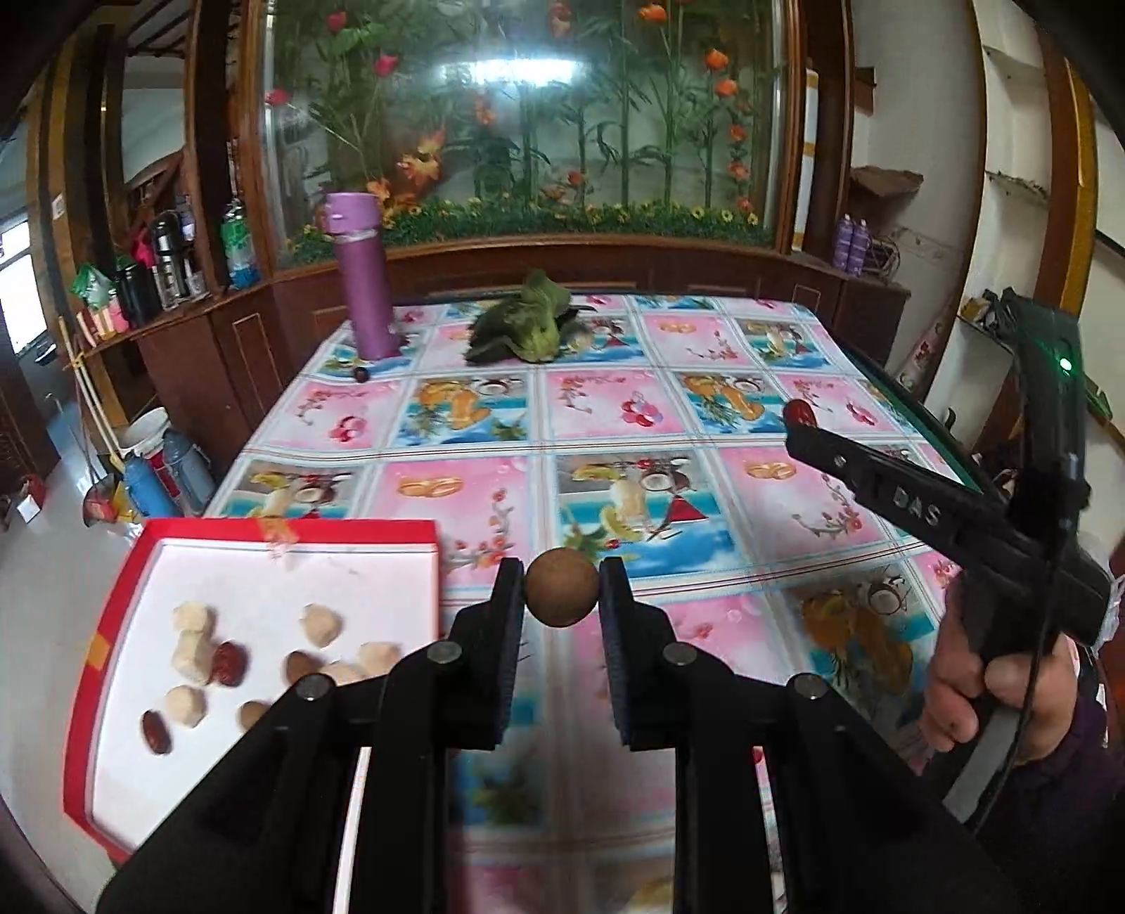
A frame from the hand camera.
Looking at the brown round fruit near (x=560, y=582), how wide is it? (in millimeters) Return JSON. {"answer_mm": 19}
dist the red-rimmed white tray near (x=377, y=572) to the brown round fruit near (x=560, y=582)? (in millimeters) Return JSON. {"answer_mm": 200}
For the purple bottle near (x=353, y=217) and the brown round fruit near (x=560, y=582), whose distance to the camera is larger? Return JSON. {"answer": "purple bottle"}
